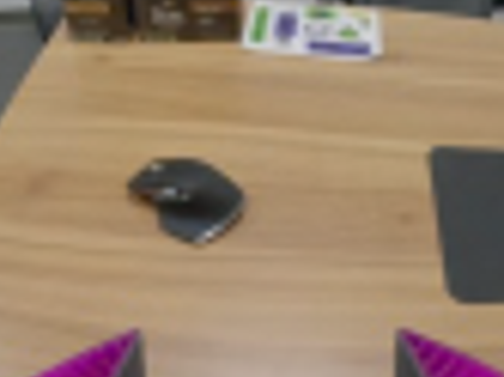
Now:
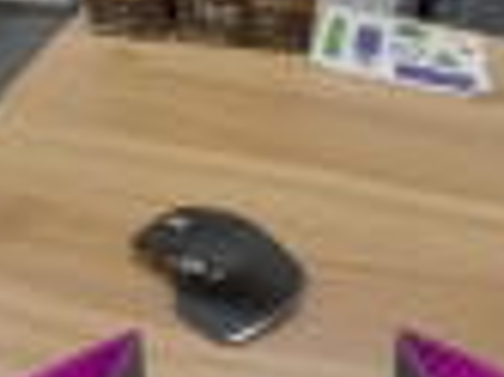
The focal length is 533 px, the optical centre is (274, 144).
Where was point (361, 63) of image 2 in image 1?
[281, 44]
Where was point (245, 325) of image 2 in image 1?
[207, 229]
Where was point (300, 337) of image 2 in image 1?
[245, 235]
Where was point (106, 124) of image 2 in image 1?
[95, 111]
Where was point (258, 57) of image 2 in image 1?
[201, 48]
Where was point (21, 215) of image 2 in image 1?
[44, 181]
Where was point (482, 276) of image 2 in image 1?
[372, 187]
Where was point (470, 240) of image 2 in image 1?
[363, 164]
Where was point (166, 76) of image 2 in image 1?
[135, 70]
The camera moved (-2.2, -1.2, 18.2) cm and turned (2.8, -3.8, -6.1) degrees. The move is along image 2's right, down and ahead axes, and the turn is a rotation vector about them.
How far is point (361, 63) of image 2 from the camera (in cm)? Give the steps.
In image 1: (281, 44)
Lens distortion: small
Corrected for the turn = (281, 44) rotated by (-2.8, 3.8, 6.1) degrees = (325, 74)
Disparity in x = 325 - 361 = -36 px
Pixels from centre = 325 - 274 = 51 px
Depth = (focal length * move right - pixels from centre * move ahead) / disparity = (533 * (-2.2) - 51 * 18.2) / (-36) = (-1172.6 - 928.2) / (-36) = -2100.8 / (-36) = 58.4 cm
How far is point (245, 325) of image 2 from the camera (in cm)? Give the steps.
In image 1: (207, 229)
Lens distortion: too large to triangulate
Estimated depth ~ 32.7 cm
